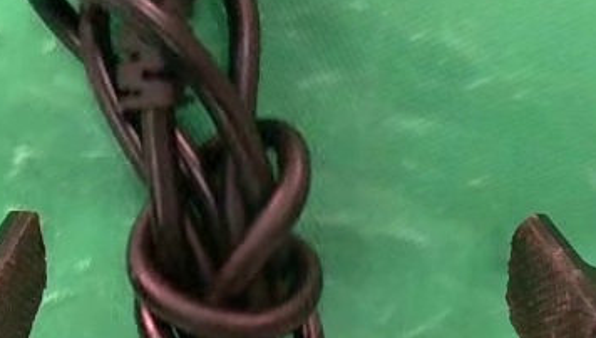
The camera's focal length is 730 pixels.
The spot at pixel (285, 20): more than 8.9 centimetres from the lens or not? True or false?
True
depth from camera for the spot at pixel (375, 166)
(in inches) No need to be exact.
~7 inches
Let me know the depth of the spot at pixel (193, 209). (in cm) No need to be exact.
~16 centimetres
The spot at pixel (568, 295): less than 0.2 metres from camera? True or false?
True
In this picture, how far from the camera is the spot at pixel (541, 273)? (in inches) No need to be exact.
~6 inches
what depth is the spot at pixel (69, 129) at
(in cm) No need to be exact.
~17 centimetres
